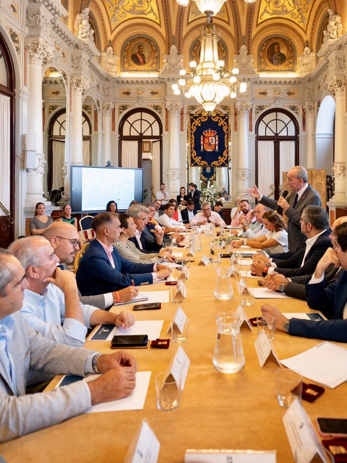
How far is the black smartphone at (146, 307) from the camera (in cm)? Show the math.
Edge pixels: (132, 307), (160, 306)
Real size across the line of sight ~ 17.2 cm
Size in pixels = sqrt((160 - 132)**2 + (307 - 306)**2) = 28 px
Focal length ~ 390 px
Distance = focal length * real size / size in pixels = 390 * 17.2 / 28 = 239.6 cm
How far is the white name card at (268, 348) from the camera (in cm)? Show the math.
Edge pixels: (263, 331), (279, 366)
Real size across the line of sight ~ 15.0 cm
Size in pixels = sqrt((279 - 263)**2 + (366 - 331)**2) = 38 px
Distance = focal length * real size / size in pixels = 390 * 15.0 / 38 = 153.9 cm
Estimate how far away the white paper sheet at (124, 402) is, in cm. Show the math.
Edge pixels: (82, 381), (150, 376)
Real size across the line of sight ~ 22.1 cm
Size in pixels = sqrt((150 - 82)**2 + (381 - 376)**2) = 68 px
Distance = focal length * real size / size in pixels = 390 * 22.1 / 68 = 126.8 cm
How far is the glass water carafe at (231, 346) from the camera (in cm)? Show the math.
Edge pixels: (229, 312), (228, 373)
Real size across the line of sight ~ 22.8 cm
Size in pixels = sqrt((229 - 228)**2 + (373 - 312)**2) = 61 px
Distance = focal length * real size / size in pixels = 390 * 22.8 / 61 = 145.8 cm
